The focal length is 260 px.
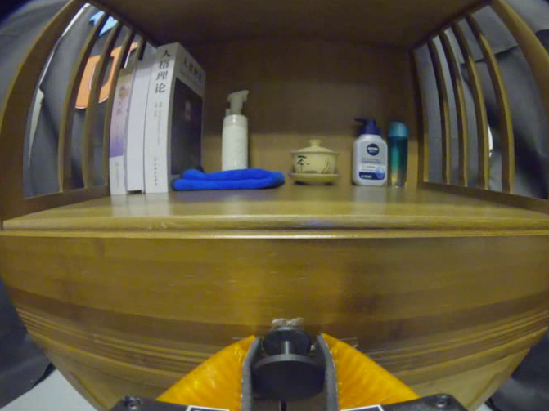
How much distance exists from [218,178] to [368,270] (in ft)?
0.854

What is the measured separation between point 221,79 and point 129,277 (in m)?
0.463

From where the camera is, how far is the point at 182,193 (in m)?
0.310

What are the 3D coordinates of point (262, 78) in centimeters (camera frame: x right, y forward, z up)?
(-2.8, 45.3, 28.5)

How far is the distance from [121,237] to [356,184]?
0.390 meters

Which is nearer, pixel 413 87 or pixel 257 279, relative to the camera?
pixel 257 279

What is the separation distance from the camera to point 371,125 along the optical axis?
1.395ft

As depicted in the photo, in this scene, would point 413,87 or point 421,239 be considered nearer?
point 421,239

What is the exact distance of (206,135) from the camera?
18.50 inches

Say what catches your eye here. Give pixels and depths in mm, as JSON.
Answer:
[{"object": "drawer", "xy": [285, 288], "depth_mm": 130}, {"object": "counter", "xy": [285, 215], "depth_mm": 140}]

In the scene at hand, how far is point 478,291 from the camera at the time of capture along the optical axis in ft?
0.404

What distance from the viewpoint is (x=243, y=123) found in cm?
42.8

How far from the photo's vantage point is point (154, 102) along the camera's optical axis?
31.2 centimetres

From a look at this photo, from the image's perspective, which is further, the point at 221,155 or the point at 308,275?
the point at 221,155

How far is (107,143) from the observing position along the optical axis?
0.327 m

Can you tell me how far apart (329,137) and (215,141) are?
208 mm

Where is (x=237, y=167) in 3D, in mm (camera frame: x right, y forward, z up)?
(-61, 432, 72)

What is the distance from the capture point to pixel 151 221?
0.456 feet
